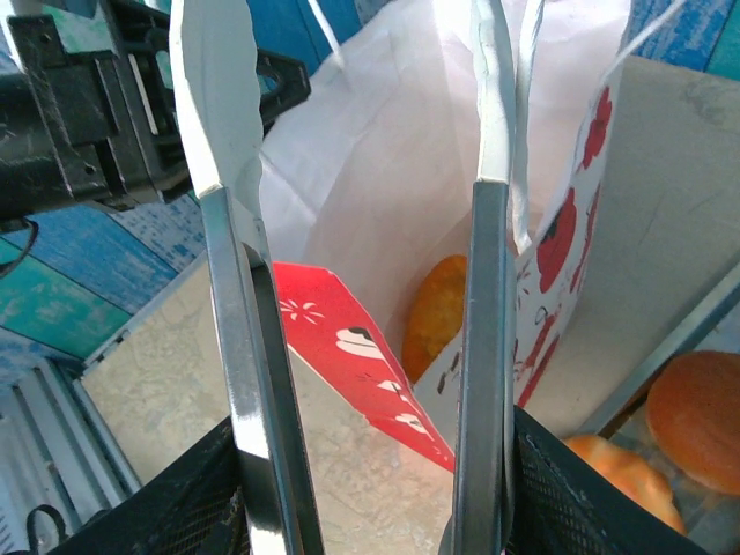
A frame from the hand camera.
**From the tips of the fingers, how far is it to the bread located at [692, 404]?**
Approximately 31 cm

**How much lateral travel brings the tool tip in line with the round bun located at [437, 306]?**
Right 5 cm

**Along the gripper's pointing direction, how far is the fingertip plane from the round bun located at [437, 306]?**
Approximately 26 cm

